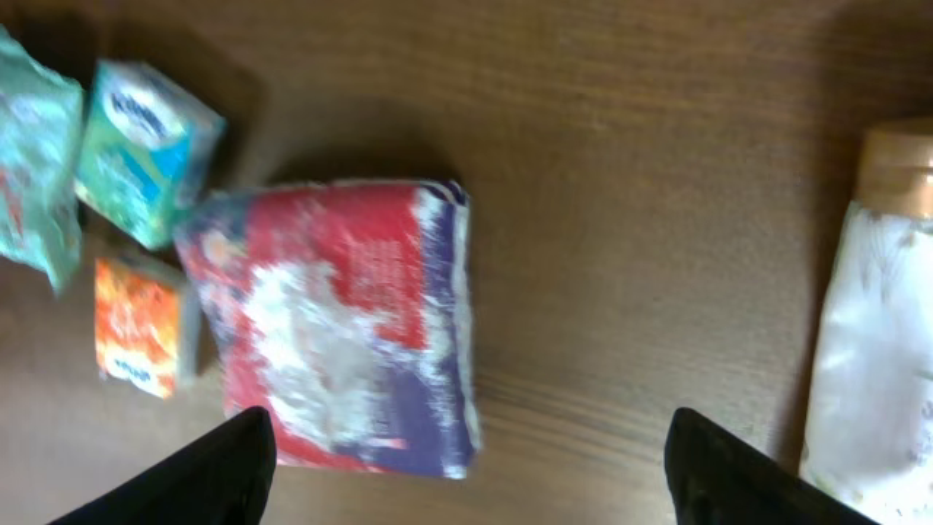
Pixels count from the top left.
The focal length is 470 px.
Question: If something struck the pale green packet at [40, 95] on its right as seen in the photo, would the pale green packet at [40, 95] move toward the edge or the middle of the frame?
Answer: the edge

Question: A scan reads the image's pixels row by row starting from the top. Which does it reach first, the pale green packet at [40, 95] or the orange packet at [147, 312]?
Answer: the pale green packet

